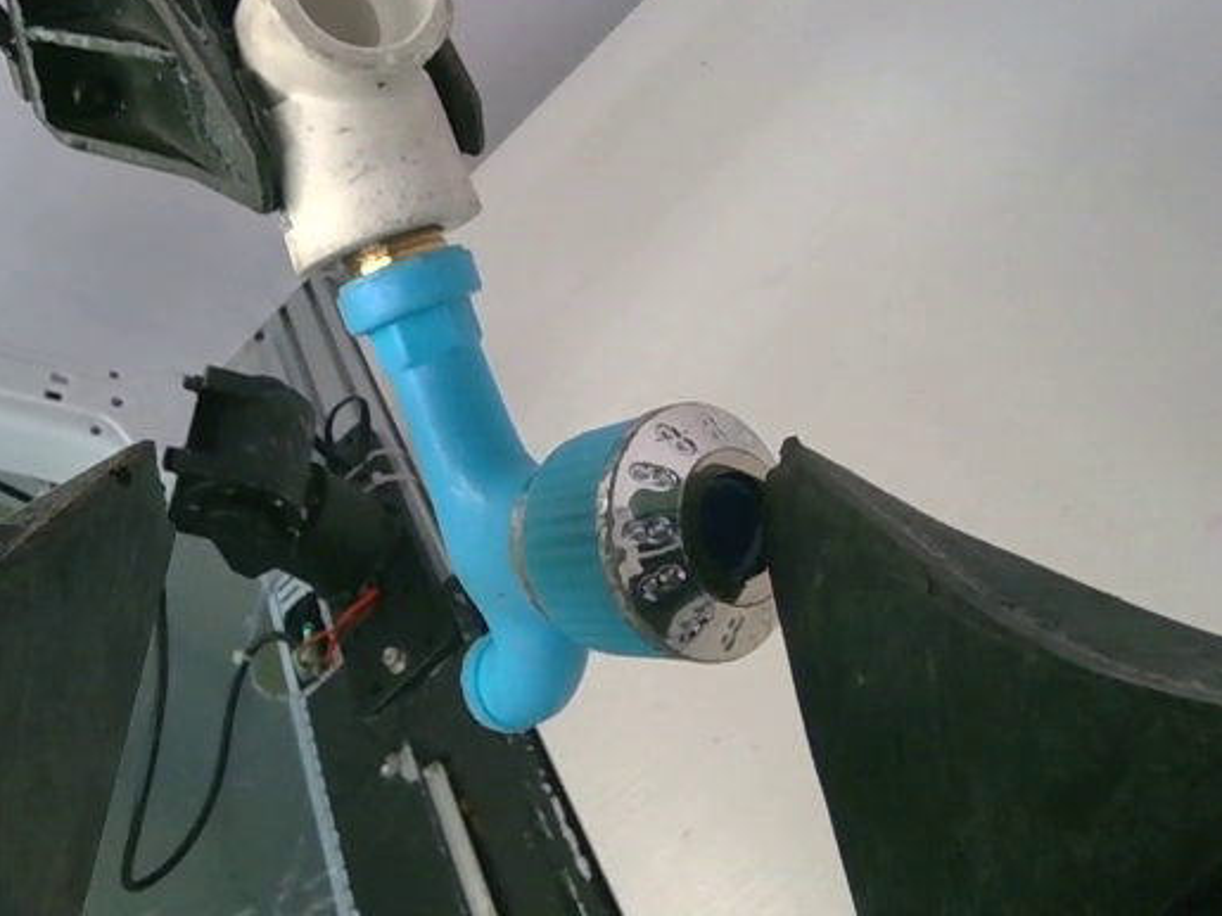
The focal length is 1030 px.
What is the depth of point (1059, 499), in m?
0.376
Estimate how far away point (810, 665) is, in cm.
12.7
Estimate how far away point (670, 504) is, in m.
0.131
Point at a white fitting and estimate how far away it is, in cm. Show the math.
Position in the image: (347, 3)
Endpoints: (267, 90), (438, 49)
Span in the image = sqrt((438 - 267)**2 + (90 - 49)**2) = 176 px
Physical span ~ 3.1 cm
Depth = focal length * physical span / span in the image = 1030 * 3.1 / 176 = 18.1 cm
